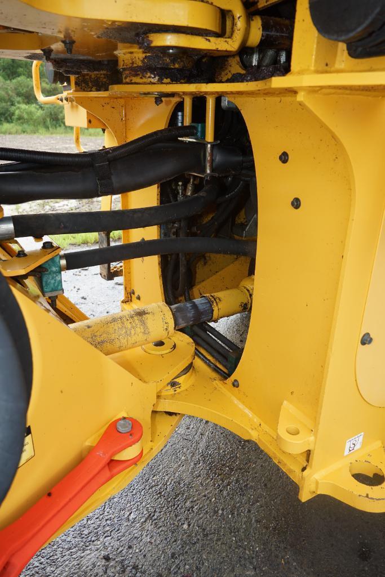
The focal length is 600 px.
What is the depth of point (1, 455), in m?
1.184
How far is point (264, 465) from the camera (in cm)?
221.2
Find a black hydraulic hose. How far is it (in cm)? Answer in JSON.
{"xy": [109, 217], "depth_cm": 174.0}
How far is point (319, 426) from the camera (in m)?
1.606
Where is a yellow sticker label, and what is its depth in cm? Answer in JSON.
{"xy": [27, 447], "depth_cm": 138.9}
